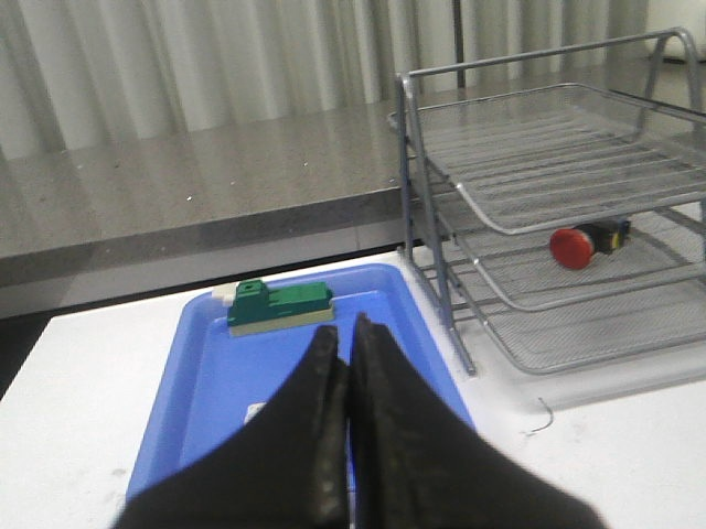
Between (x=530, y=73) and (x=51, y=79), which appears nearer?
(x=51, y=79)

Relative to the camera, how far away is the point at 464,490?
0.202ft

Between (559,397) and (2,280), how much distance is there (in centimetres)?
66.0

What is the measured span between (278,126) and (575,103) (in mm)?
660

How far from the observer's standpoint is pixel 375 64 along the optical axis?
1.28 m

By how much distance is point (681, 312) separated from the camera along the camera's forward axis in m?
0.54

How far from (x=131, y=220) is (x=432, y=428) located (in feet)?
2.40

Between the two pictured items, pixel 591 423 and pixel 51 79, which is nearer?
pixel 591 423

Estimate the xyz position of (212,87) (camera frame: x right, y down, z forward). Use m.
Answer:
(-0.318, -0.343, 1.220)

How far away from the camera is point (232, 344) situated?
23.41 inches

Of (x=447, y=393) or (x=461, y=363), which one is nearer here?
(x=447, y=393)

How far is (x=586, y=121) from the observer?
64.5 cm

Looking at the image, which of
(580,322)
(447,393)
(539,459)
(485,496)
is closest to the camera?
(485,496)

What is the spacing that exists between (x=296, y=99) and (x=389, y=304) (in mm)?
805

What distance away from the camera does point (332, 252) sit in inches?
29.73

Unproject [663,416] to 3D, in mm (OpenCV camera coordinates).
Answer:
(243, 138, 429)

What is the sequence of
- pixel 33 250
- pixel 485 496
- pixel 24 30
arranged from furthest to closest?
pixel 24 30 → pixel 33 250 → pixel 485 496

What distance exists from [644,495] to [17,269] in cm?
70.5

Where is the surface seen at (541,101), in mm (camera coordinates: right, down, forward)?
(248, -183, 721)

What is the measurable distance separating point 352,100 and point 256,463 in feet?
4.29

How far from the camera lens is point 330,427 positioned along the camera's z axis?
8.2 centimetres

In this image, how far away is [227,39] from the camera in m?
1.20

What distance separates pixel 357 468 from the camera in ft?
0.32
